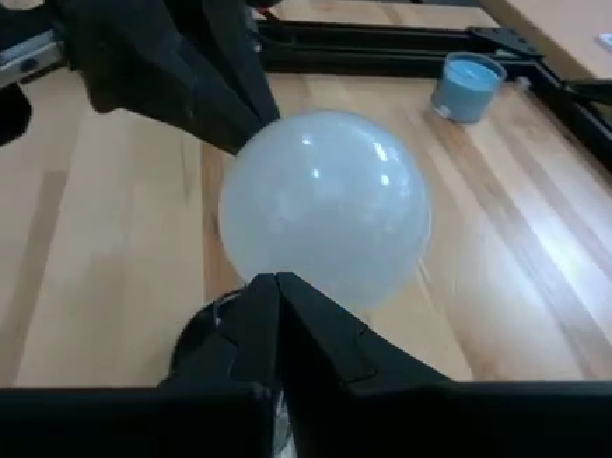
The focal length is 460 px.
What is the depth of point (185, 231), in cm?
29.0
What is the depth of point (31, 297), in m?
0.249
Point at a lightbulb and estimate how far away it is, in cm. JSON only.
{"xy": [325, 203], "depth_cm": 12.2}
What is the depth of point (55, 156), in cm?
32.9
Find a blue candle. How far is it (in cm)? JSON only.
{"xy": [472, 79], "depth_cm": 38.6}
